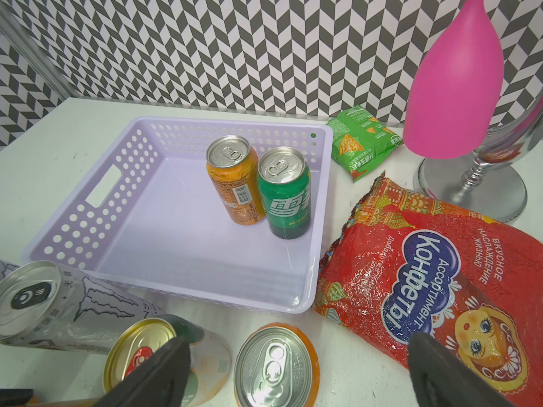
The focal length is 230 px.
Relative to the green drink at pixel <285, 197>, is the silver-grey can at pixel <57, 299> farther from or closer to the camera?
closer

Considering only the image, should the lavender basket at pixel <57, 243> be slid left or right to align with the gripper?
right

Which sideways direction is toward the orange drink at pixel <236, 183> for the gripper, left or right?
left

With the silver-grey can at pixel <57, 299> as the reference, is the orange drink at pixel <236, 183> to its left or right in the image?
right

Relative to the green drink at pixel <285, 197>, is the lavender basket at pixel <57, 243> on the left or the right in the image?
left

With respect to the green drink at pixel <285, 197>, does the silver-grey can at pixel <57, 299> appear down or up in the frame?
down

